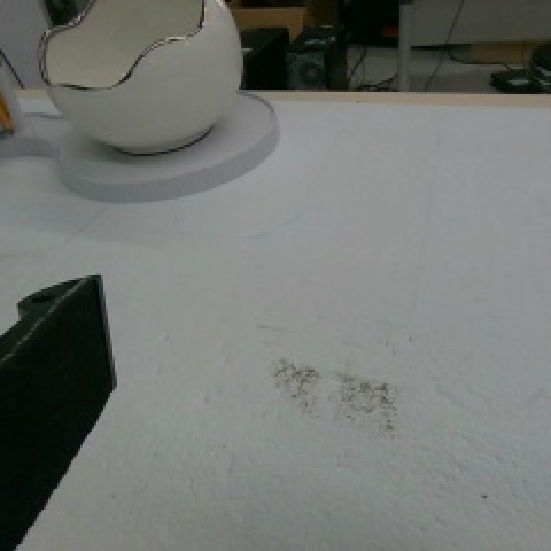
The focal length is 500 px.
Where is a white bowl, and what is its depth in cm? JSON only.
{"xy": [141, 63], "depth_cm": 28.5}
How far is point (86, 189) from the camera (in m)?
0.334
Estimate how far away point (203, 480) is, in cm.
17.1
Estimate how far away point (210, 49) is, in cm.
30.4
